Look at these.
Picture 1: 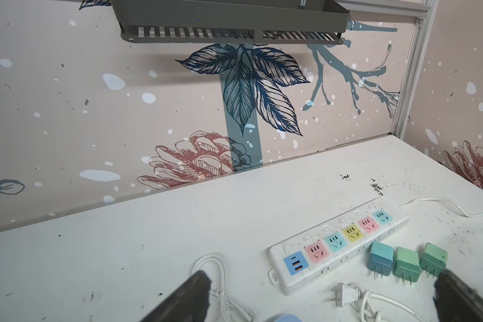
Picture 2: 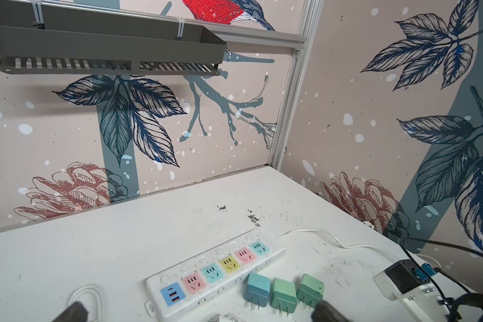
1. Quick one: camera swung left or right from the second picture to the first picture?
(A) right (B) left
(B) left
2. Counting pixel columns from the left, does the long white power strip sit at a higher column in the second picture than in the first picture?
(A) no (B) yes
(A) no
